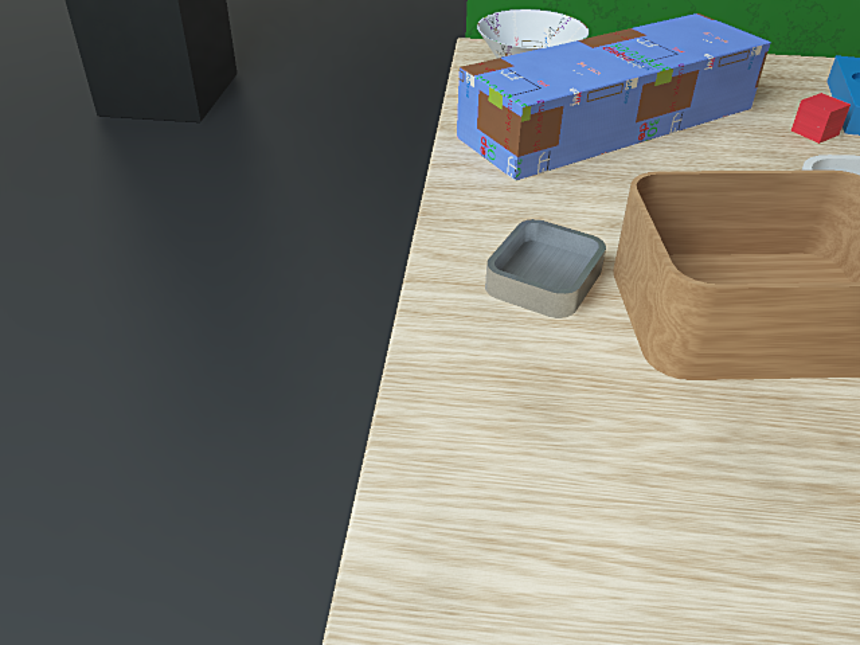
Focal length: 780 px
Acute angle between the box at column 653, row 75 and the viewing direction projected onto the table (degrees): 58°
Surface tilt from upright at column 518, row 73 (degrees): 90°
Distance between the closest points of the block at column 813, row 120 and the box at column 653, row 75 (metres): 0.046 m
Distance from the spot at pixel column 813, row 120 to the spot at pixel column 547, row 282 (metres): 0.319 m
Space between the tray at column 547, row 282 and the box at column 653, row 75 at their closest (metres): 0.081 m
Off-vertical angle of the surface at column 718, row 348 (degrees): 0°
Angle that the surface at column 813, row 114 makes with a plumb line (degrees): 1°
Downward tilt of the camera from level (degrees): 40°
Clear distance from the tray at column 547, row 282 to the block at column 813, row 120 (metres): 0.272 m
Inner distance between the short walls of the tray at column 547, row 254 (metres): 0.060 m
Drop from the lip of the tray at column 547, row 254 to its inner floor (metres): 0.014 m
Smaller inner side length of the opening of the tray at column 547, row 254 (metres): 0.050 m
